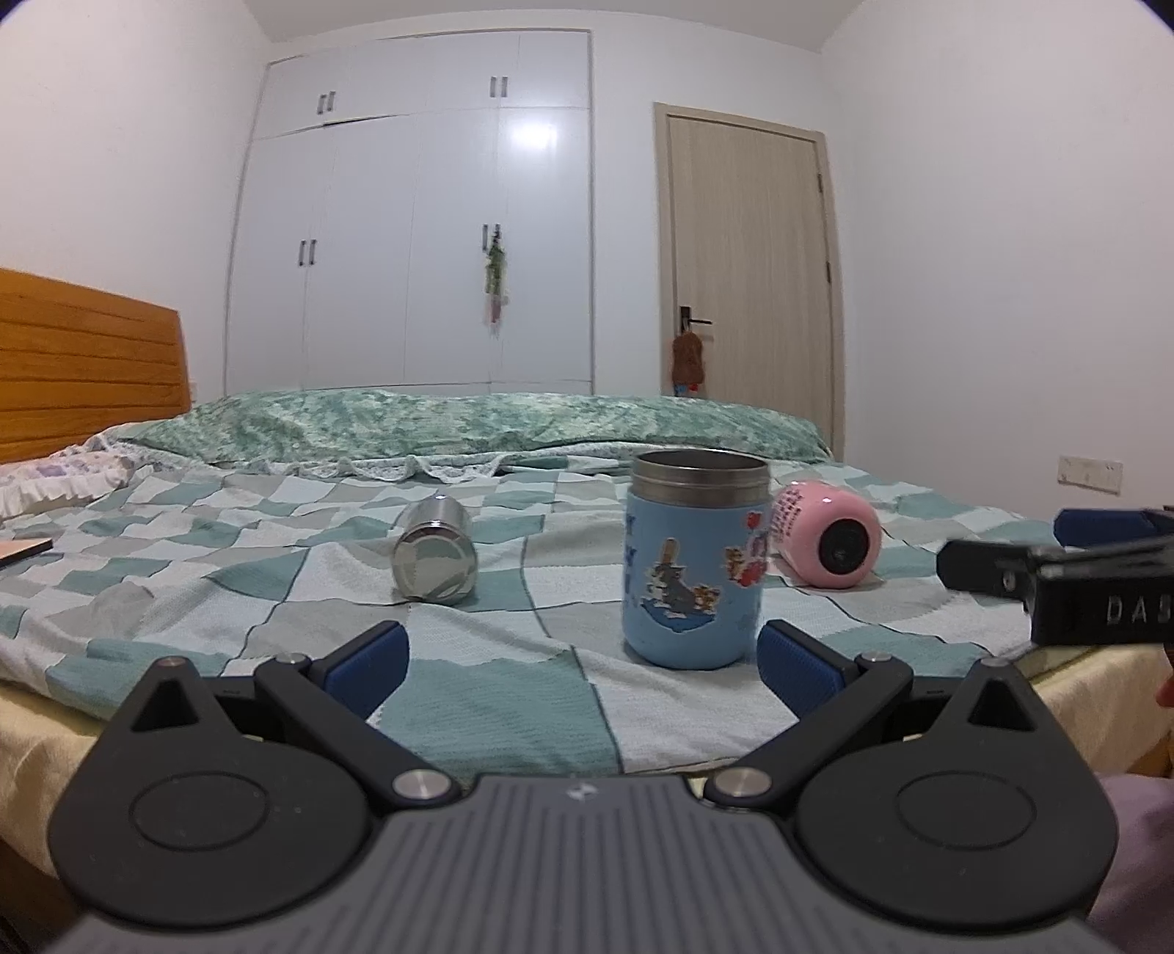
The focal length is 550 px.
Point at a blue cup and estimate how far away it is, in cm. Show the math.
Pixel: (692, 569)
Edges: (623, 556), (766, 562)
Size in the image = √((766 − 623)² + (562 − 556)²) = 143 px
True size ≈ 7.7 cm
Distance = focal length × true size / size in the image = 550 × 7.7 / 143 = 29.6 cm
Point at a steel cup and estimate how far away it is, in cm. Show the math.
Pixel: (435, 562)
Edges: (391, 552), (474, 545)
Size in the image = √((474 − 391)² + (552 − 545)²) = 83 px
True size ≈ 6.1 cm
Distance = focal length × true size / size in the image = 550 × 6.1 / 83 = 40.4 cm
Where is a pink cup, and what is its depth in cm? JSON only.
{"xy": [833, 533], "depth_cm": 39.7}
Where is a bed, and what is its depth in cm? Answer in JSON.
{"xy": [221, 588], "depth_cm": 34.2}
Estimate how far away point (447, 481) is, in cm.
98.4
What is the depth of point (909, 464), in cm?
201.6
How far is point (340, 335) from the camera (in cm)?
218.6
